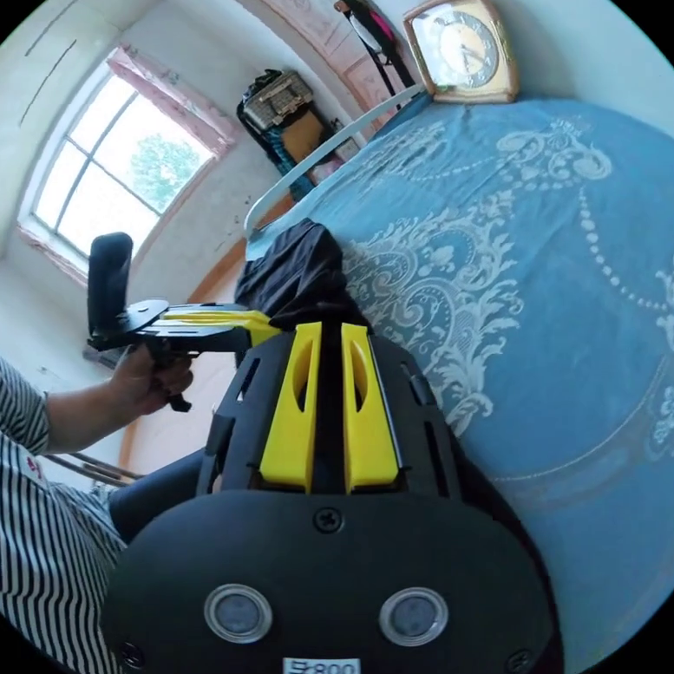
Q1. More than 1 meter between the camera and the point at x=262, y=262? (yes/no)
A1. No

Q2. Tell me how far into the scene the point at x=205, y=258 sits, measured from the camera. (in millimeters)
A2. The range from the camera to the point at x=205, y=258 is 3511 millimeters.

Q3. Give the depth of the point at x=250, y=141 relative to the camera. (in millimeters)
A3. The point at x=250, y=141 sits 2589 millimeters from the camera.

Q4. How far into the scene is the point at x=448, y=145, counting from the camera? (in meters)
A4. From the lens, the point at x=448, y=145 is about 0.542 meters away.

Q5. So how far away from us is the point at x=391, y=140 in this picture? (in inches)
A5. The point at x=391, y=140 is at a depth of 30.0 inches.

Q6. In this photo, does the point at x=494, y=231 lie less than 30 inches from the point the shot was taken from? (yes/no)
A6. Yes

